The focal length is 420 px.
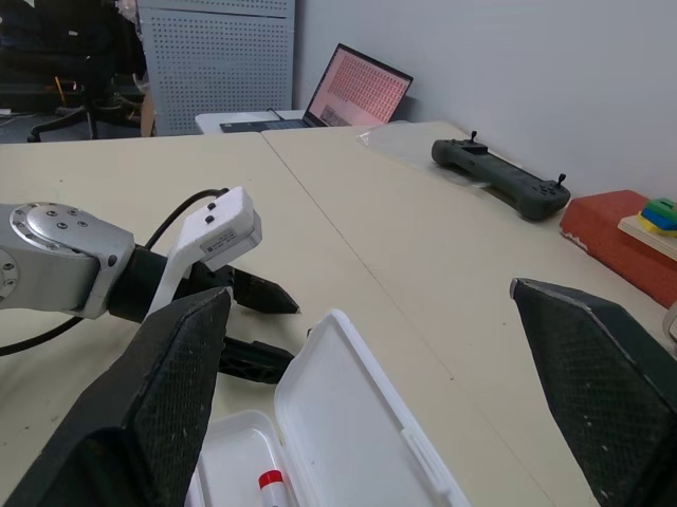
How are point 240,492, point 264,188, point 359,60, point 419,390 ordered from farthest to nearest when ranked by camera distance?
point 359,60 > point 264,188 > point 419,390 > point 240,492

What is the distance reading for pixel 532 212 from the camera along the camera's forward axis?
56.2cm

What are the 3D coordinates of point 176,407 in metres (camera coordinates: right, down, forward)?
(-0.027, 0.026, 0.070)

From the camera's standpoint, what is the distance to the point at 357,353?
0.22 meters

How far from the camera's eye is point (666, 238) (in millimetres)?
445

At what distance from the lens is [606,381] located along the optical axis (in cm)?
6.8

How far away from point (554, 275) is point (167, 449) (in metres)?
0.49

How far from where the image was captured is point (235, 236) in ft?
0.78

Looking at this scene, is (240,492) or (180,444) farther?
(240,492)

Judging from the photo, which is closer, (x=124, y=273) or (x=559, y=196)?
(x=124, y=273)

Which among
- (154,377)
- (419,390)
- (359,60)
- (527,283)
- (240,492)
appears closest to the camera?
(154,377)

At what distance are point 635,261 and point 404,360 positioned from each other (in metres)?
0.33

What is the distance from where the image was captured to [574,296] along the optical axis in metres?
0.08

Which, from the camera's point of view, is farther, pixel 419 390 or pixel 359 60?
pixel 359 60

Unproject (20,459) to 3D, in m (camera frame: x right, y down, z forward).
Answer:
(-0.180, 0.119, 0.238)

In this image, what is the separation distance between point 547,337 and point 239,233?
0.18 metres

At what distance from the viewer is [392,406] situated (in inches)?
7.44

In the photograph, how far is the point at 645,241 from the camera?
0.45 m

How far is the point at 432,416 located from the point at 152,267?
8.66 inches

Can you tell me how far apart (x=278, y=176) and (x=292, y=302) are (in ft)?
0.87

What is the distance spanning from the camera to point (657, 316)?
438mm

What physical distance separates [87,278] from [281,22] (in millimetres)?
1386

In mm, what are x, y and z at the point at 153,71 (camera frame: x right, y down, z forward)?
(-562, -573, 1295)
